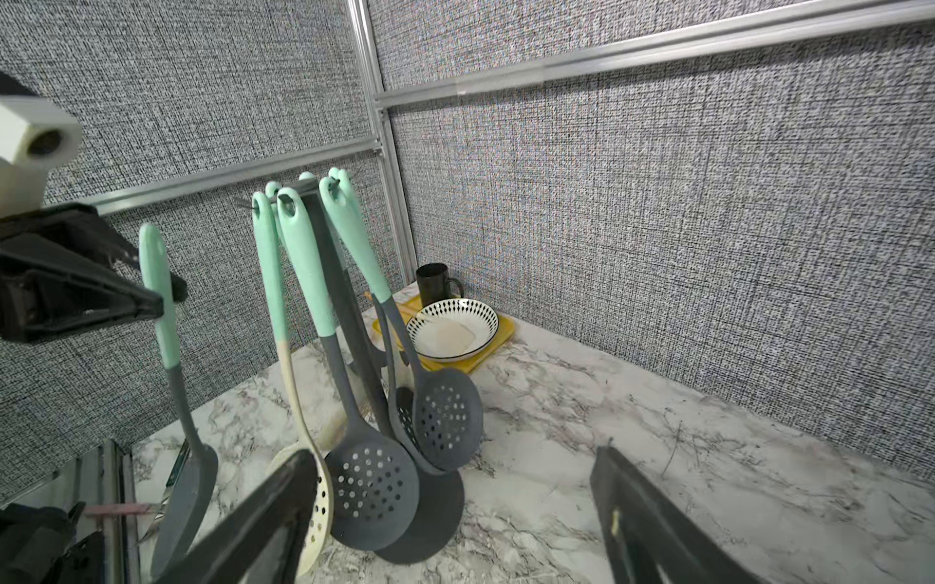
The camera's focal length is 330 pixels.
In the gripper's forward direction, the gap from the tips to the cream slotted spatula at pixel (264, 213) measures 173mm.
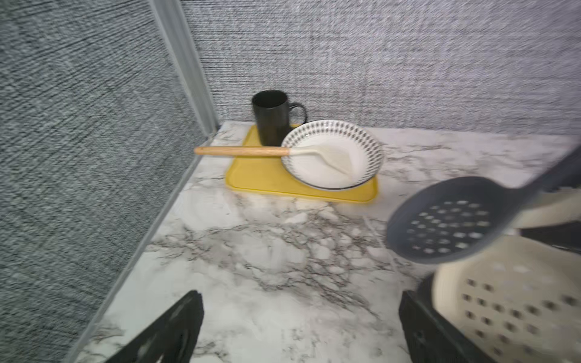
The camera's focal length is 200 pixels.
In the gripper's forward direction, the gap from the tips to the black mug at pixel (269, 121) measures 371mm.
